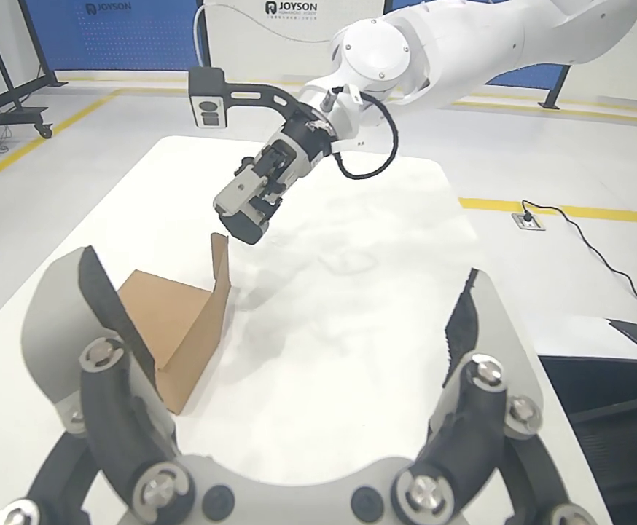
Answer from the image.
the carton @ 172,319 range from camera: 285 millimetres
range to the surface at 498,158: 2212 millimetres
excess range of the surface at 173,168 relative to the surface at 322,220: 82 millimetres
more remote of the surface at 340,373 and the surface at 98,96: The surface at 98,96
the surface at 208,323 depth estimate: 317 millimetres
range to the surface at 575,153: 2333 millimetres
